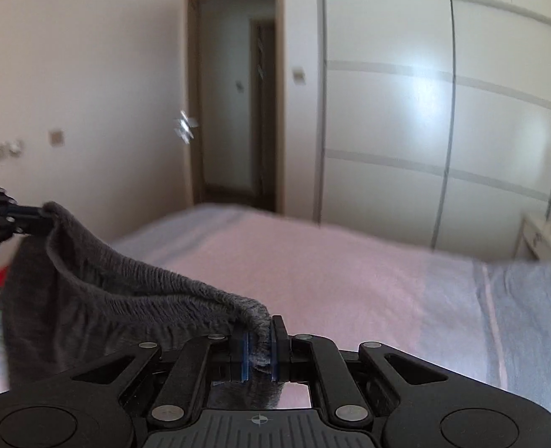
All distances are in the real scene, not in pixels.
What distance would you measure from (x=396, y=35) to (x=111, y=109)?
6.088ft

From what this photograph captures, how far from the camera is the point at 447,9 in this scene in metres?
1.397

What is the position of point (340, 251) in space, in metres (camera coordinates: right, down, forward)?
(0.240, 0.101, 1.143)

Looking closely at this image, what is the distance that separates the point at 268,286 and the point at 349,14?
1.802m

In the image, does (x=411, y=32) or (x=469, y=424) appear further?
(x=411, y=32)

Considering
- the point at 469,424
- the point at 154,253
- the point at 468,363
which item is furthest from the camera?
the point at 154,253

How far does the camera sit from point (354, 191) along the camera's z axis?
209.8cm

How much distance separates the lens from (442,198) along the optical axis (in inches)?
72.53

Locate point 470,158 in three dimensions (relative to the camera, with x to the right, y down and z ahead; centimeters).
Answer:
(123.2, -43.5, 168.3)

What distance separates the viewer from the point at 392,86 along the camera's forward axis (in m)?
1.752

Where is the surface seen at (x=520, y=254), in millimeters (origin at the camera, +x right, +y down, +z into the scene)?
(1578, 156, 1563)

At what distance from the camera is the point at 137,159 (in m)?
2.024

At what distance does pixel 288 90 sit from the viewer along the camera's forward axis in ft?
6.705

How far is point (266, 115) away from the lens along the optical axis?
3356mm

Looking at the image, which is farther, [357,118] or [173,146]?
[173,146]

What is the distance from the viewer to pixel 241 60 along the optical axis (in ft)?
9.856

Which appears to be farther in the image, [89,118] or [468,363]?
[89,118]

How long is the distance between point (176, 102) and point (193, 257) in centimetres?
165.4

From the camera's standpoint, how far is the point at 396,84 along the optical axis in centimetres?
173.7

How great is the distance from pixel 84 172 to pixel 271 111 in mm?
2213

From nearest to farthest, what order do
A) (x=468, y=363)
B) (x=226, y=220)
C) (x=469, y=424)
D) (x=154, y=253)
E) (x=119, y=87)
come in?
(x=469, y=424), (x=468, y=363), (x=154, y=253), (x=226, y=220), (x=119, y=87)

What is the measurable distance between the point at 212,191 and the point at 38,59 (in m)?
2.676

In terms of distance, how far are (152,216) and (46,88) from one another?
4.132 feet
